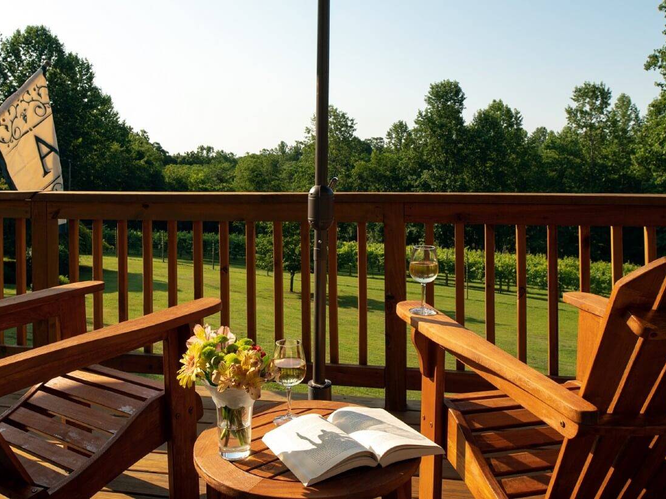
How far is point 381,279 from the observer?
75.3 feet

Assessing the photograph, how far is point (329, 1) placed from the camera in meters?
1.91

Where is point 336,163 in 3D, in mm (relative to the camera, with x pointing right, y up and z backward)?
(189, 5485, -38951)

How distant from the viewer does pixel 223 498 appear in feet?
4.36

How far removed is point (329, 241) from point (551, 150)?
41.2 metres

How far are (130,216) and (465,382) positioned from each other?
1.77 m

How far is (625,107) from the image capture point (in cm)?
4289

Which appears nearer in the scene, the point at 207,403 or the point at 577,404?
the point at 577,404

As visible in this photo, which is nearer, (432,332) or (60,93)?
(432,332)

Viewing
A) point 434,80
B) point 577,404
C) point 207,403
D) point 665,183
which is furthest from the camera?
point 434,80

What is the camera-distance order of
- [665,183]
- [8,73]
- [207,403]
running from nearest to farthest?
1. [207,403]
2. [665,183]
3. [8,73]

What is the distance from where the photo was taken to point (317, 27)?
1.89 metres

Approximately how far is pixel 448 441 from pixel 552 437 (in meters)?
0.27

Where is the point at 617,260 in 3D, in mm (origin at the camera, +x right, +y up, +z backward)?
(1276, -51, -2763)

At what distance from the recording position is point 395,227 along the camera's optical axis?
2751mm

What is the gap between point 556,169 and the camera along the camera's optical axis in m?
39.3

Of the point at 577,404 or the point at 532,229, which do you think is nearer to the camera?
the point at 577,404

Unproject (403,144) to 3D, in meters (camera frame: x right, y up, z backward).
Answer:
(5.21, 7.76, -45.00)

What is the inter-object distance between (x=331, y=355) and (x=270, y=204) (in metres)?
0.80

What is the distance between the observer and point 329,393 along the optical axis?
2098 millimetres

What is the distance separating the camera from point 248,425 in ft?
4.42

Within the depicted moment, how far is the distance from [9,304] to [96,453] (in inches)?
26.5

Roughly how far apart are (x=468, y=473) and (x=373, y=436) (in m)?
0.33
